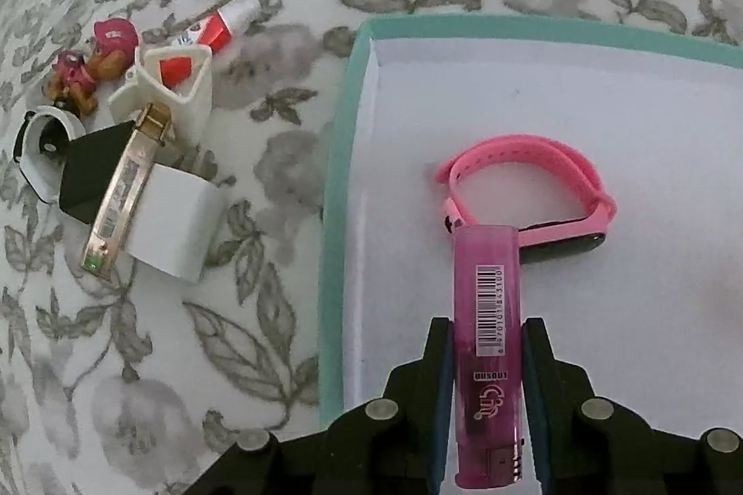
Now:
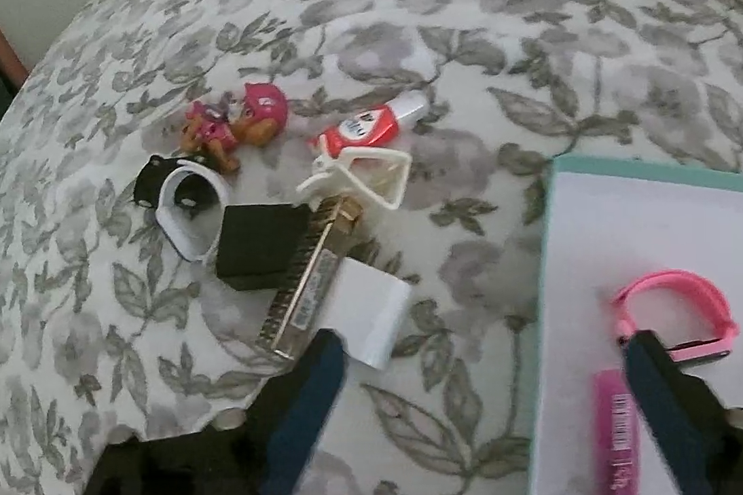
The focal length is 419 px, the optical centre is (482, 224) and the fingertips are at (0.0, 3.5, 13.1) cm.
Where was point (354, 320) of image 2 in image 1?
[157, 228]
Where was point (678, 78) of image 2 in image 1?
out of view
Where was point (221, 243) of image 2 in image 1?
[64, 177]
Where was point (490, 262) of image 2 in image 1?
[305, 152]
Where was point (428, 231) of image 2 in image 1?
[246, 128]
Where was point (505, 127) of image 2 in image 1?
[337, 13]
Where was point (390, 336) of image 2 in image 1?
[194, 243]
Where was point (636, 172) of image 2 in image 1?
[469, 28]
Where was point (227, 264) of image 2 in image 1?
[66, 196]
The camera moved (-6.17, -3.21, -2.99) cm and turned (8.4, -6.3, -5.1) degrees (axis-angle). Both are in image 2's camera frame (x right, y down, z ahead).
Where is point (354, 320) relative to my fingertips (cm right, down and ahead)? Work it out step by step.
In image 1: (157, 228)
Lens distortion: too large to triangulate
Estimated depth ~ 17.6 cm
Right of the camera ~ -5.7 cm
Down from the camera ~ 4.3 cm
Offset = (right, down, depth) - fingertips = (-5.7, 4.3, 17.6) - (0.0, 3.5, 13.1) = (-5.7, 0.8, 4.5) cm
If I closed now, would that point be between the fingertips? no
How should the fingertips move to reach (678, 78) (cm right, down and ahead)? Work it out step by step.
In image 1: out of view, so can't triangulate
Estimated depth ~ 25.7 cm
Right of the camera ~ 13.7 cm
Down from the camera ~ -10.2 cm
Offset = (right, down, depth) - fingertips = (13.7, -10.2, 25.7) - (0.0, 3.5, 13.1) = (13.7, -13.7, 12.6) cm
If I closed now, would that point be between the fingertips? no
